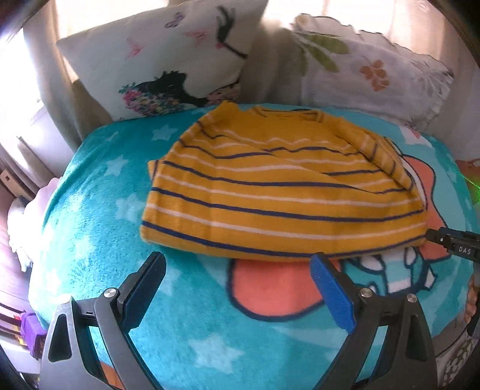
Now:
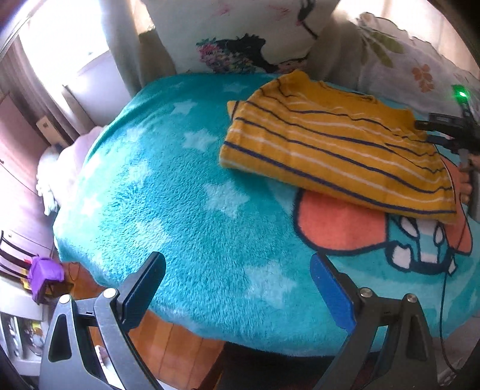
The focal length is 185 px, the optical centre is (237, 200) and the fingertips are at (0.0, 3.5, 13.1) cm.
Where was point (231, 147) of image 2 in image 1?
[149, 227]
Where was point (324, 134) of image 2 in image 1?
[256, 184]
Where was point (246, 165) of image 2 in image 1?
[168, 244]
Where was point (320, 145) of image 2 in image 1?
[249, 203]
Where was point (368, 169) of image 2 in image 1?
[311, 220]
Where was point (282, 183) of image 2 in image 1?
[210, 256]
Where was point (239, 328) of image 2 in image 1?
out of view
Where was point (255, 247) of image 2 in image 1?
[194, 323]
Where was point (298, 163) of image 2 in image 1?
[221, 235]
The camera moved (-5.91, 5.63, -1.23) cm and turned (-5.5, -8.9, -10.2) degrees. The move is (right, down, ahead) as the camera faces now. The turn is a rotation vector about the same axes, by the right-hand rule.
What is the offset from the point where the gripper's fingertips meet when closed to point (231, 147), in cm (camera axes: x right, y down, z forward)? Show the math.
Same point in image 1: (149, 227)
Lens distortion: too large to triangulate
Depth ≈ 20.4 cm
Right of the camera ≈ -0.7 cm
Down from the camera ≈ -6.0 cm
From the fingertips = (right, down, depth) - fingertips = (-0.7, -6.0, 20.4) - (0.0, 3.5, 13.1) = (-0.7, -9.5, 7.3) cm
Is that point where the fingertips would close? no
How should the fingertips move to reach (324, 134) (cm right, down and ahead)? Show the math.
Same point in image 1: (256, 184)
Lens distortion: too large to triangulate
Depth ≈ 21.7 cm
Right of the camera ≈ 11.6 cm
Down from the camera ≈ -8.8 cm
From the fingertips = (right, down, depth) - fingertips = (11.6, -8.8, 21.7) - (0.0, 3.5, 13.1) = (11.6, -12.3, 8.6) cm
Is that point where the fingertips would close? no
